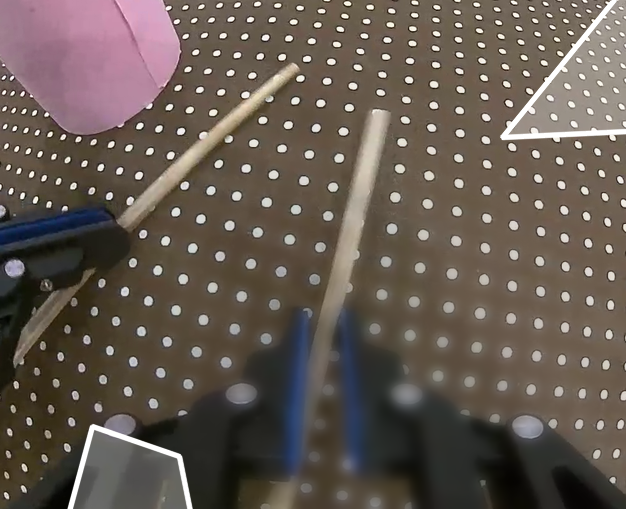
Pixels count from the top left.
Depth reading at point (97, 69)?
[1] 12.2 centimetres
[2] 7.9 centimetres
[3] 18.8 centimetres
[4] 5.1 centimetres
[1] 12.2 centimetres
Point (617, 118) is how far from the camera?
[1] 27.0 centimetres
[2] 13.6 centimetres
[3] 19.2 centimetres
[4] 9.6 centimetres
[2] 13.6 centimetres
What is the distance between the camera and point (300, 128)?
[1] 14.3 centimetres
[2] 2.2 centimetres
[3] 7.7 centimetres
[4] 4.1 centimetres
[1] 14.3 centimetres
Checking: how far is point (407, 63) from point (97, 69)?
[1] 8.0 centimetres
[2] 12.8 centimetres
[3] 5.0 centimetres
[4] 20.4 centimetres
[2] 12.8 centimetres
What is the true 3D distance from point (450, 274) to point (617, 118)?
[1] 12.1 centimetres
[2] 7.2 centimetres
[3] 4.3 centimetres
[1] 12.1 centimetres
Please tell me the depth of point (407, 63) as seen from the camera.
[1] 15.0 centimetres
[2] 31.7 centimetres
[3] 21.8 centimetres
[1] 15.0 centimetres
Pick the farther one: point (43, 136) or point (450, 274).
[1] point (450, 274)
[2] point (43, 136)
[2] point (43, 136)
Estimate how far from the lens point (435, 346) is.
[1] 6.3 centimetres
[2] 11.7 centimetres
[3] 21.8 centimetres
[2] 11.7 centimetres
